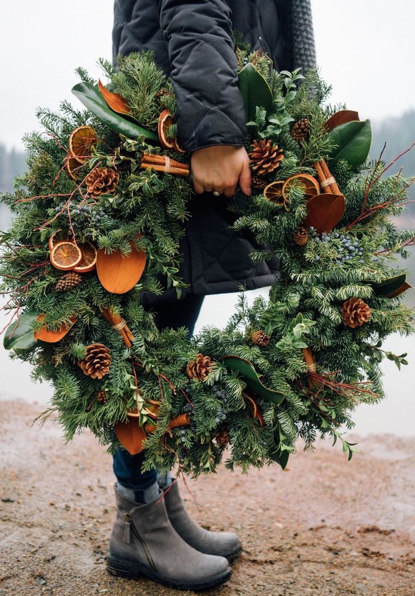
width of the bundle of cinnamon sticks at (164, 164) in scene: 3 cm
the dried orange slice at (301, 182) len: 6 cm
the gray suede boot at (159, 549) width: 12 cm
